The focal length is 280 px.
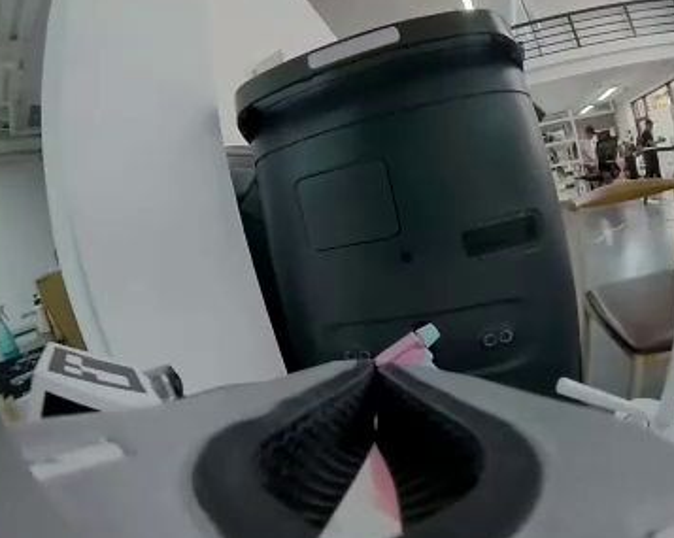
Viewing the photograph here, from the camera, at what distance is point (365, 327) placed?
0.474m

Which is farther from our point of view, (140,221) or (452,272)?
(452,272)

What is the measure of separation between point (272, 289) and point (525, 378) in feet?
1.620

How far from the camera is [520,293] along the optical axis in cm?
38.7

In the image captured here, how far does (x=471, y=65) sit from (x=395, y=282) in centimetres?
35.1

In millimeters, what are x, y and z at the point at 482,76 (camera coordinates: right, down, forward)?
(210, -278, 324)

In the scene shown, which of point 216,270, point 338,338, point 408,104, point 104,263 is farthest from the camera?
point 338,338

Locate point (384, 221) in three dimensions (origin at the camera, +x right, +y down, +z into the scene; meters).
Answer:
(0.070, -0.070, 0.414)

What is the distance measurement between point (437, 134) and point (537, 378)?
437 mm

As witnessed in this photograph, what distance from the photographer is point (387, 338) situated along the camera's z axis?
465mm

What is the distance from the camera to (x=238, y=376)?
42.9 centimetres

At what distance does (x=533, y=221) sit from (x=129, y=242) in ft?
1.778

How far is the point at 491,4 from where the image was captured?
3.594 metres

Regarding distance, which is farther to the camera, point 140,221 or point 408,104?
point 408,104

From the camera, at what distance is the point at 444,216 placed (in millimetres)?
386

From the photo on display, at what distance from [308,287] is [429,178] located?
0.885 feet

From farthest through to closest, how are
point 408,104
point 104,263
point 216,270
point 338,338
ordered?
point 338,338 → point 216,270 → point 408,104 → point 104,263

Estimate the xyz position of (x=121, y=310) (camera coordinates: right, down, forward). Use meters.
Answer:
(-0.249, 0.054, 0.298)

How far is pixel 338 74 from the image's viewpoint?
34.3 cm

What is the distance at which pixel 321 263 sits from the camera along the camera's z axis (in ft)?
1.548

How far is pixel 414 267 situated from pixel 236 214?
29.2 cm

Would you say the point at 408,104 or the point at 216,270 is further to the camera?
the point at 216,270

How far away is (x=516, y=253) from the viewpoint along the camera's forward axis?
37.4cm
